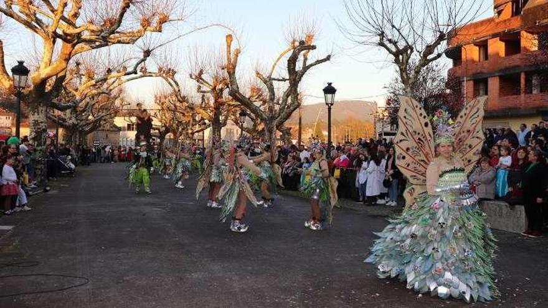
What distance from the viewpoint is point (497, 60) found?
119ft

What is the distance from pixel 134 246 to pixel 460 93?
2948 centimetres

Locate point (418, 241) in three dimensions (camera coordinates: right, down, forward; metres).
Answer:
(1.65, 1.00, 6.07)

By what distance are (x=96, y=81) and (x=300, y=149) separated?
1120 centimetres

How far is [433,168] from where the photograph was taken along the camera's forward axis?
6.26 m

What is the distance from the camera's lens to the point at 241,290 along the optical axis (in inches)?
241

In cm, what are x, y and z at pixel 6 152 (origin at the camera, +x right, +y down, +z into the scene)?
(-709, -5, 1413)

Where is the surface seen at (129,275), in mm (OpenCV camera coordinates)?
(-1832, 1536, 6746)

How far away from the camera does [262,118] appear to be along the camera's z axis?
89.9ft

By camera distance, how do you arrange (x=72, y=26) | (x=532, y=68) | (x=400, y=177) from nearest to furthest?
(x=400, y=177) < (x=72, y=26) < (x=532, y=68)

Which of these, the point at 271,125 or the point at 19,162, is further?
the point at 271,125

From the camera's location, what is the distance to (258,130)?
4775cm

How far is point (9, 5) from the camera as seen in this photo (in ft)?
57.7

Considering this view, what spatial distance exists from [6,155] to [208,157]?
497cm

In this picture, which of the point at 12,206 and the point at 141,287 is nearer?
the point at 141,287

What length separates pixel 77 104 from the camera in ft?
89.9

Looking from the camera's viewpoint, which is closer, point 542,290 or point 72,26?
point 542,290

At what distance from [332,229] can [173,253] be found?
3791 mm

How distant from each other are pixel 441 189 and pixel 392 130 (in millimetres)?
34147

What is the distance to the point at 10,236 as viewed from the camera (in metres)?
9.60

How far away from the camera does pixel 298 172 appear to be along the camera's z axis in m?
19.9

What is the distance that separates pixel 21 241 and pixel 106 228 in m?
1.71

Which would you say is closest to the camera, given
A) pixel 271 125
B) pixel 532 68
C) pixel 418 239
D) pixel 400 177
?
pixel 418 239
